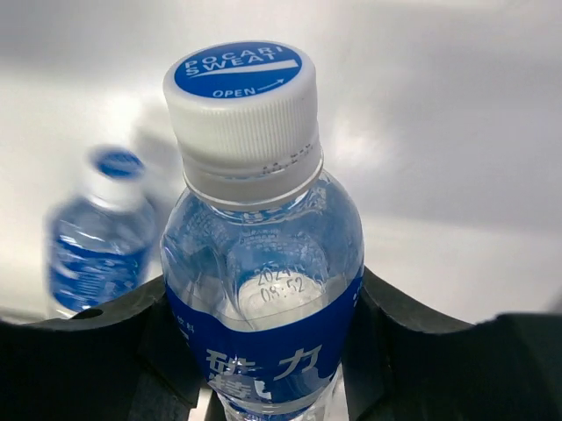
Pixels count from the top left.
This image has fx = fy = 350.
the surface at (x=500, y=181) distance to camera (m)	0.219
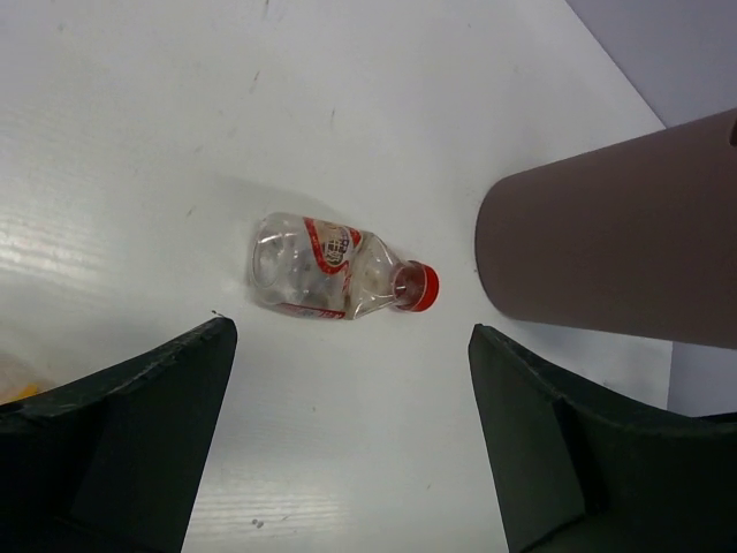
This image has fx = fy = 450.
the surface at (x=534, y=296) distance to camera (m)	0.413
